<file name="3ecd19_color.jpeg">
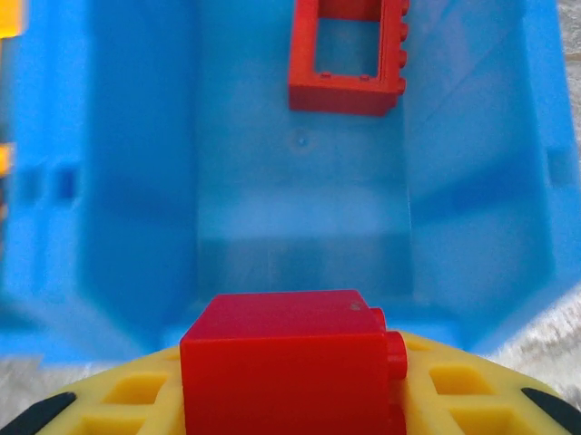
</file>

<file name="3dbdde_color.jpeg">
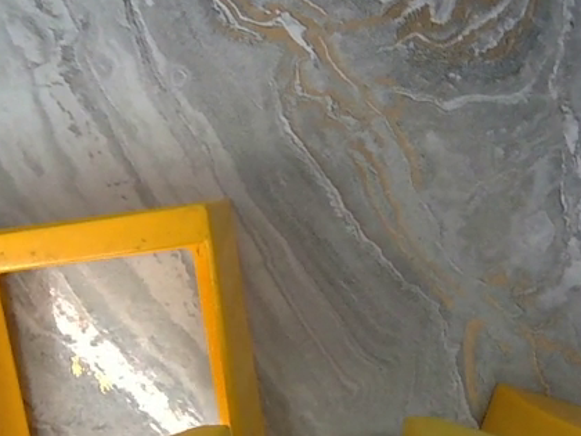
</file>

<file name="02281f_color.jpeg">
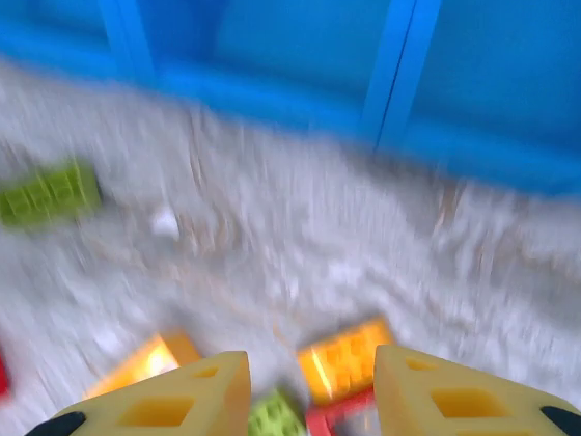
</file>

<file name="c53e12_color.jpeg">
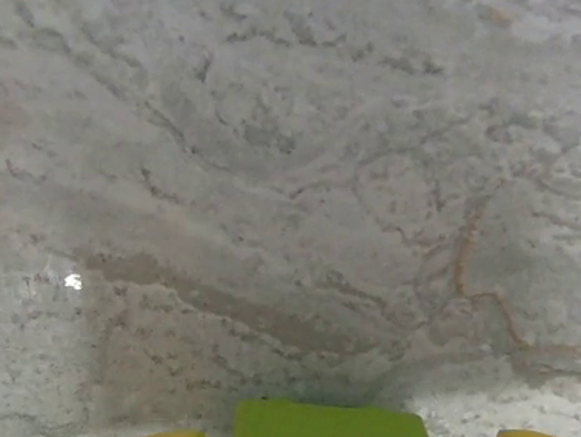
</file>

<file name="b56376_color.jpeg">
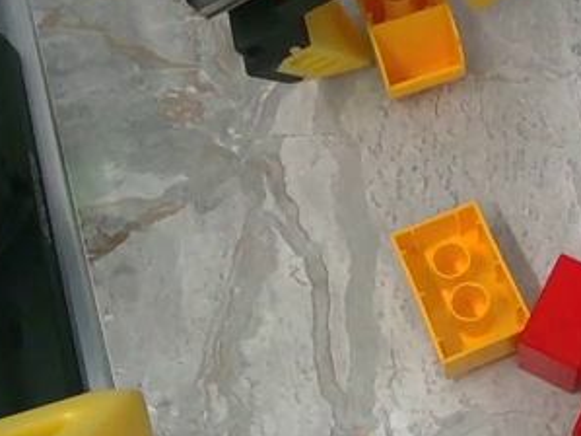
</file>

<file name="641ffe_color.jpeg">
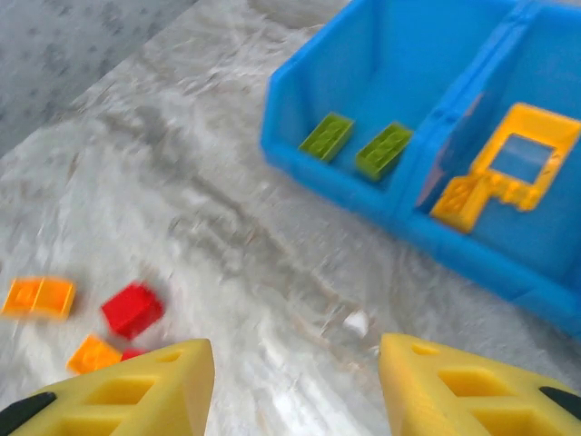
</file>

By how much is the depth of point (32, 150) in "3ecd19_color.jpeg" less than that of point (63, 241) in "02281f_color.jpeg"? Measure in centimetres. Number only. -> 20
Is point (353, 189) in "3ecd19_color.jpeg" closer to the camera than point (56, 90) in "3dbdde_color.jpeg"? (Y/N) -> N
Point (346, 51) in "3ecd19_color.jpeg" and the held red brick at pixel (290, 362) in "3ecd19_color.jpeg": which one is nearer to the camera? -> held red brick at pixel (290, 362) in "3ecd19_color.jpeg"
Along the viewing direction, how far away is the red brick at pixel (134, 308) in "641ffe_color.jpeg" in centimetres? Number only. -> 31
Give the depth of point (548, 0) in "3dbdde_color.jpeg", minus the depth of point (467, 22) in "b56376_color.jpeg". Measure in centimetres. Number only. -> -20
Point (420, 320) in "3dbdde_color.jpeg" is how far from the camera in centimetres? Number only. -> 12
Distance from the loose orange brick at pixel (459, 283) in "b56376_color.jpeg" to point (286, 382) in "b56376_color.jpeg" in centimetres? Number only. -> 7
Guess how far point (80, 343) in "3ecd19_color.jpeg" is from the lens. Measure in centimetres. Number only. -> 13
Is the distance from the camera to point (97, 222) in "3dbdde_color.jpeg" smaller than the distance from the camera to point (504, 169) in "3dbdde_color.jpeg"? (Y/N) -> Y
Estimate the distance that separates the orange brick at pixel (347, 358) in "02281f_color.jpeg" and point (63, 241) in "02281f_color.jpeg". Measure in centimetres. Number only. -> 22
